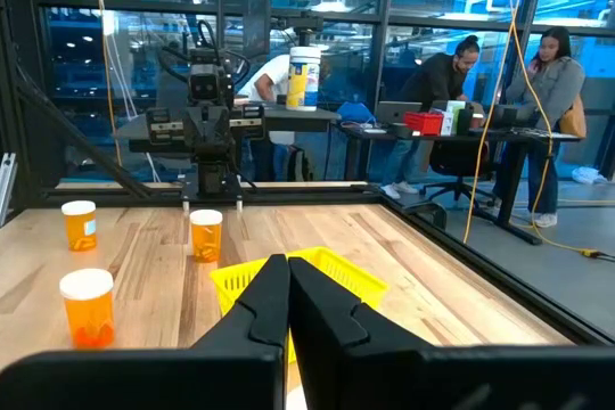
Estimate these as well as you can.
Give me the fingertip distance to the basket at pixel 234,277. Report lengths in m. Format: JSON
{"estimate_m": 0.292}
